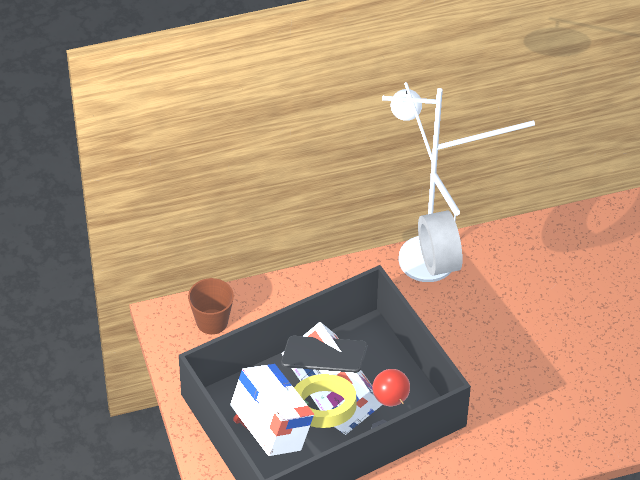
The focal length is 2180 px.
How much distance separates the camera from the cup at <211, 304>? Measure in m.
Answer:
3.91 m
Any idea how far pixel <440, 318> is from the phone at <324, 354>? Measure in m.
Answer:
0.28 m
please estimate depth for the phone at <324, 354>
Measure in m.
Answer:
3.74 m
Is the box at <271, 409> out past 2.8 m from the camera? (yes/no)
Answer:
yes
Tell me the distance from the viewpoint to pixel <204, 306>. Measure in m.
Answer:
3.91 m
